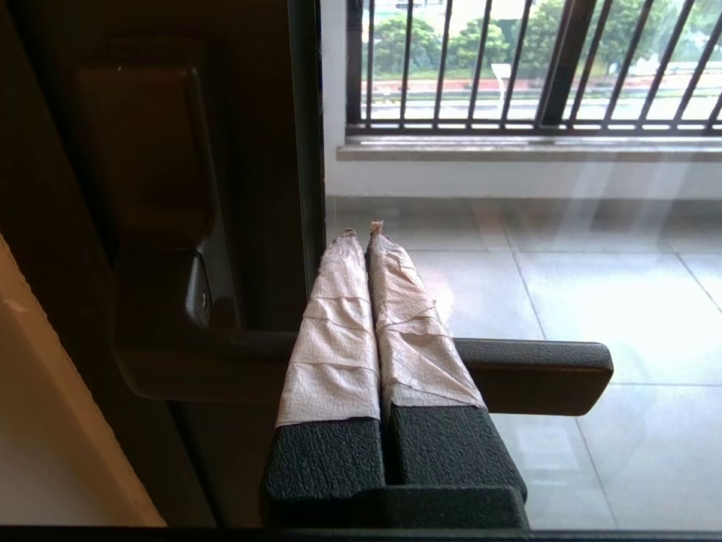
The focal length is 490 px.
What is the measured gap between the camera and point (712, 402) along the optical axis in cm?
136.4

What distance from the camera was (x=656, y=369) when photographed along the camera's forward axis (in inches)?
56.07

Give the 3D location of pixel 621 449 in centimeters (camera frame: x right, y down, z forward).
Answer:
(64.3, 44.2, 126.2)

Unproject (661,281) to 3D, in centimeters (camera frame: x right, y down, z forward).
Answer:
(95.9, 3.6, 165.0)

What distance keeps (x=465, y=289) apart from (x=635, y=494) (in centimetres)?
68.9

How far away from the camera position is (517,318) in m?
1.511

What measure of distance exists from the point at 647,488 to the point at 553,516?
25.8 centimetres

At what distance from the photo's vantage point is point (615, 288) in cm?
161.4

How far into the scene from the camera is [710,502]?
119.9 centimetres

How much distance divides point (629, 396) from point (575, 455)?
257 millimetres

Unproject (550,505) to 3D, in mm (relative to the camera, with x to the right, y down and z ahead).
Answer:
(429, 535, 1145)

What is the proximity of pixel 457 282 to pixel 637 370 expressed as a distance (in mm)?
551

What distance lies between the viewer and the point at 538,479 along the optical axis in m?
1.182

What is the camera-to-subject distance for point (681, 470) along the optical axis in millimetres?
1240

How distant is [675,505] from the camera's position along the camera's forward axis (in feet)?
3.897

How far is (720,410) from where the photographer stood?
4.431 feet

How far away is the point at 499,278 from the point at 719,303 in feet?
2.184
